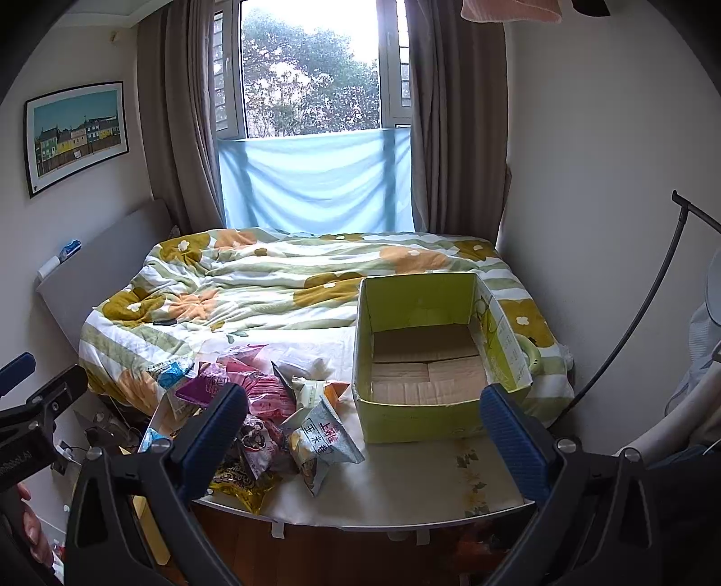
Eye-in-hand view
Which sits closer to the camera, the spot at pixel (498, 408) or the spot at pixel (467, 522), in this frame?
the spot at pixel (498, 408)

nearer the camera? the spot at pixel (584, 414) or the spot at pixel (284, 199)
the spot at pixel (584, 414)

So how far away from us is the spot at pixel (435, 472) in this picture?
331 millimeters

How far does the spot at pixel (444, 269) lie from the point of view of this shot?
1078 millimeters

